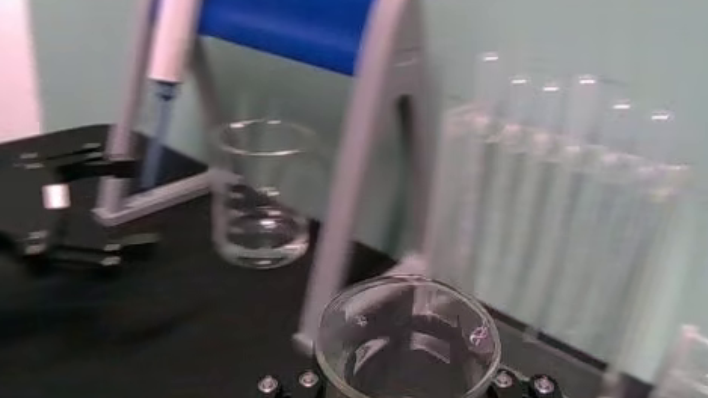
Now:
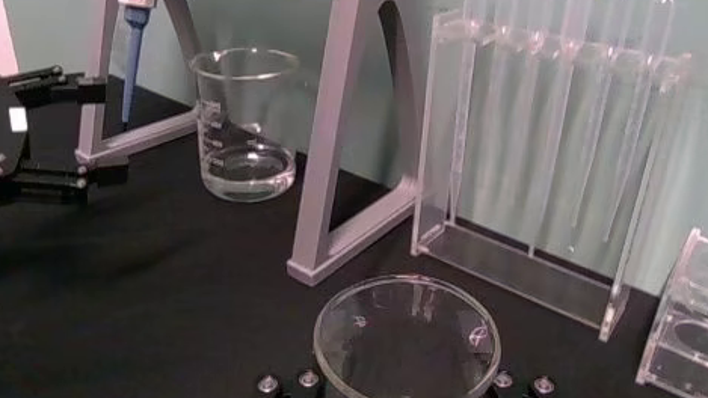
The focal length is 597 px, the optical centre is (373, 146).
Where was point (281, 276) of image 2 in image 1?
[289, 348]
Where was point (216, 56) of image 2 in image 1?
[237, 126]
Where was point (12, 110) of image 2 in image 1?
[51, 188]
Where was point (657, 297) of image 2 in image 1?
[649, 386]
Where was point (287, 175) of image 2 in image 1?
[301, 243]
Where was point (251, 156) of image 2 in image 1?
[266, 223]
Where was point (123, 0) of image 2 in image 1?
[152, 75]
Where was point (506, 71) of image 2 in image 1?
[511, 162]
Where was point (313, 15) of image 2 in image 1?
[330, 92]
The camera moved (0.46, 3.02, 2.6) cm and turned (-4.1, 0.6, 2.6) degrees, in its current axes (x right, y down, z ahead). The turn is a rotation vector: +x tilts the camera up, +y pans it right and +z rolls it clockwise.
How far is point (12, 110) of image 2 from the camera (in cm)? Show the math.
Match in image 1: (51, 188)
Lens distortion: small
Corrected for the turn = (51, 188) rotated by (4.1, -0.6, -2.6) degrees = (45, 160)
Parallax in y = 160 - 110 = 50 px
Pixels from centre = 160 - 146 = 14 px
Depth = (focal length × move down - pixels from centre × move ahead) / parallax = (597 × 3.02 - 14 × 2.6) / 50 = (1802.94 - 36.4) / 50 = 1766.54 / 50 = 35.3 cm
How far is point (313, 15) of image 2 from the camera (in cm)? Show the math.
Match in image 1: (330, 92)
Lens distortion: small
Corrected for the turn = (330, 92) rotated by (4.1, -0.6, -2.6) degrees = (320, 51)
Parallax in y = 51 - 15 = 36 px
Pixels from centre = 51 - 146 = -95 px
Depth = (focal length × move down - pixels from centre × move ahead) / parallax = (597 × 3.02 - (-95) × 2.6) / 36 = (1802.94 - (-247)) / 36 = 2049.94 / 36 = 56.9 cm
